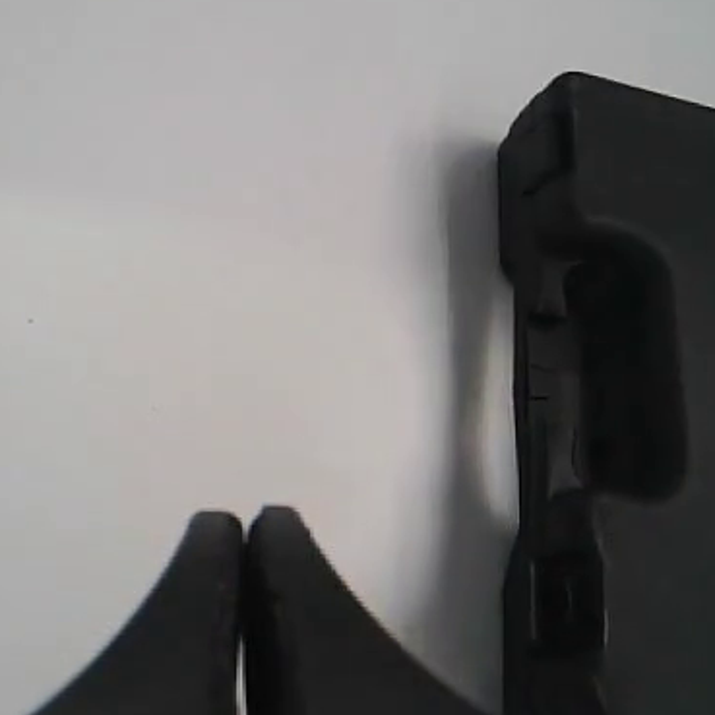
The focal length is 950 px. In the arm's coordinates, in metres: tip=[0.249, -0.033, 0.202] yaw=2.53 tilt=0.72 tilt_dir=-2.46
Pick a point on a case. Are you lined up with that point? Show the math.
Case: pixel (706, 446)
Spot straight below the gripper: (84, 659)
Gap right in the picture ~ 0.214 m
Gap up in the picture ~ 0.075 m
Picture right, in the arm's axes = (cos(yaw), sin(yaw)) = (cos(2.53), sin(2.53)) = (-0.819, 0.574)
Picture up, in the arm's axes = (-sin(yaw), cos(yaw)) = (-0.574, -0.819)
Move = gap right * picture right + gap up * picture up = 0.214 * (-0.819, 0.574) + 0.075 * (-0.574, -0.819) = (-0.218, 0.061) m
Goal = tip + move = (0.249, -0.033) + (-0.218, 0.061) = (0.031, 0.028) m
Length of the move = sqrt((-0.218)**2 + 0.061**2) = 0.226 m
Lined up (within 0.02 m)? 0.226 >= 0.02, so no
